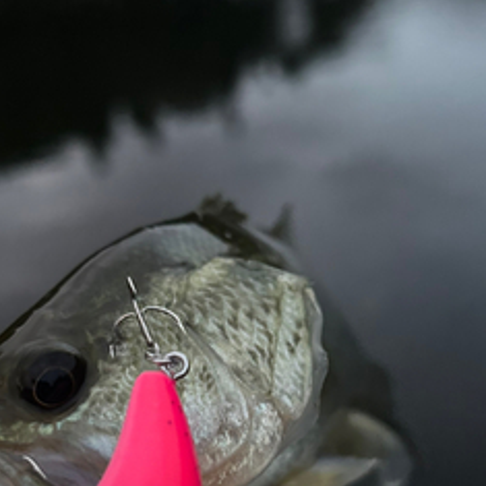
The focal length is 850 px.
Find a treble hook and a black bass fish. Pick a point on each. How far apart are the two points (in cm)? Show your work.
Treble hook: at (152, 346), depth: about 14.4 cm
Black bass fish: at (92, 365), depth: about 15.5 cm
Gap across the image: about 1.2 cm
Depth gap = 15.5 - 14.4 = 1.1 cm
Total distance = sqrt(gap across the image^2 + depth gap^2) = sqrt(1.2^2 + 1.1^2) = 1.6 cm
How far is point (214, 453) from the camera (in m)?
0.160
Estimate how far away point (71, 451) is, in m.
0.146
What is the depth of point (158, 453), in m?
0.123
